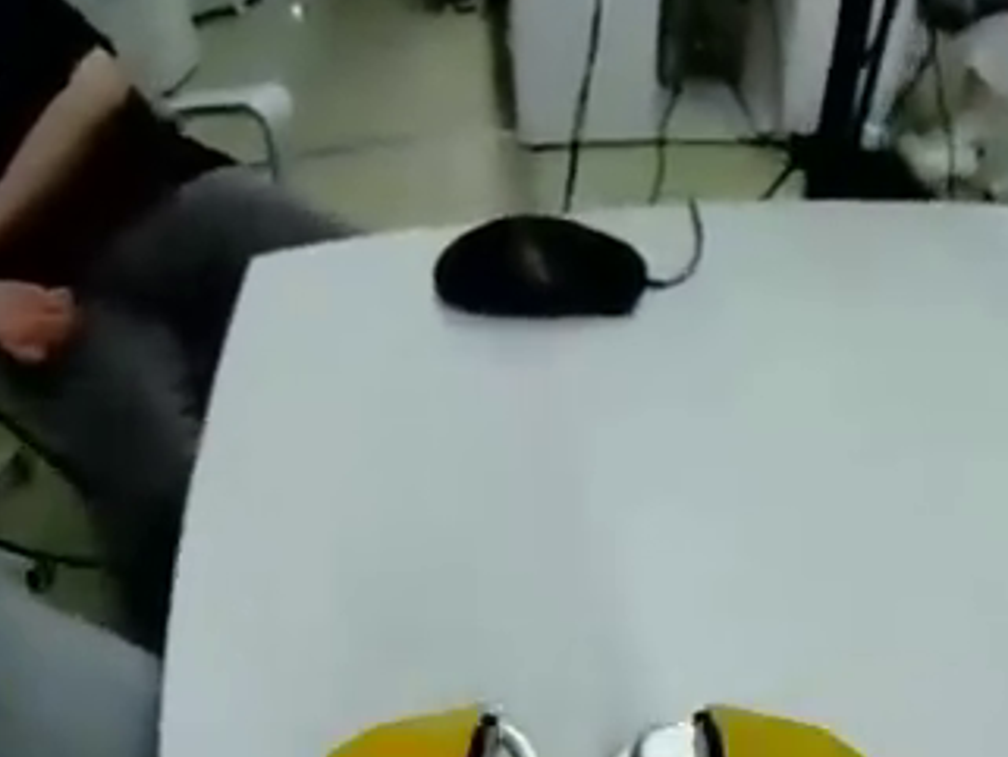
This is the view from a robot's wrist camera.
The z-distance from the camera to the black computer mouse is 13.7 inches.
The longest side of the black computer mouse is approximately 4.5 inches.
